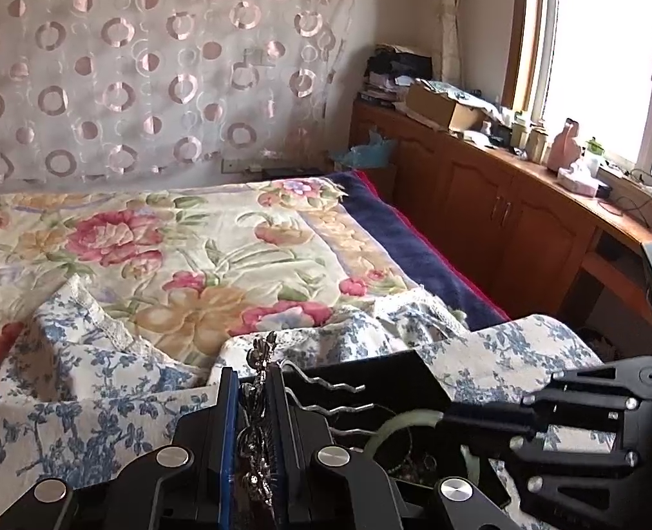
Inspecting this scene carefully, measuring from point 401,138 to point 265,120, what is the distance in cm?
70.0

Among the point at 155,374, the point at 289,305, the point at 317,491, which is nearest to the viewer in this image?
the point at 317,491

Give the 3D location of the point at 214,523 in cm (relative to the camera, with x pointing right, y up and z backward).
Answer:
(-1.9, -4.9, -6.2)

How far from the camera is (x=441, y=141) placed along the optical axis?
1660 mm

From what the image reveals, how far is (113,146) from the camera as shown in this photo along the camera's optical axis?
166.1cm

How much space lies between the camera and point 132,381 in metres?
0.523

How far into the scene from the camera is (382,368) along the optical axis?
260mm

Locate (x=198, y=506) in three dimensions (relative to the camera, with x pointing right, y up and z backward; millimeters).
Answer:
(-23, -48, -65)

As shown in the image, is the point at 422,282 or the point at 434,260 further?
the point at 434,260

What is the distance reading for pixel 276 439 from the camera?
3.32 inches

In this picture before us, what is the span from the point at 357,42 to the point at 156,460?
2297 millimetres

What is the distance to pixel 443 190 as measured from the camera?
169.8cm

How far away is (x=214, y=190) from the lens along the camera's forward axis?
4.178 feet

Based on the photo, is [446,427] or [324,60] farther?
[324,60]

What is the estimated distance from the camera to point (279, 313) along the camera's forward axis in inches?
30.27

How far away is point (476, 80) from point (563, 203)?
1.006 m

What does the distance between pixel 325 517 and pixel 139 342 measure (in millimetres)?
630

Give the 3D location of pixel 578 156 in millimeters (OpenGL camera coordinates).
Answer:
(1045, 436, -1331)

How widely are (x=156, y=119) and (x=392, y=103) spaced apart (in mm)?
1213

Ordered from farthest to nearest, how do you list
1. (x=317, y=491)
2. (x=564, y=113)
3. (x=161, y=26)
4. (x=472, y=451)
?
1. (x=564, y=113)
2. (x=161, y=26)
3. (x=472, y=451)
4. (x=317, y=491)

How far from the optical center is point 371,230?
1.214 m

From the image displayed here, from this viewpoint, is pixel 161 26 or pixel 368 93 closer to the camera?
pixel 161 26

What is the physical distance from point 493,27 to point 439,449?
83.75 inches
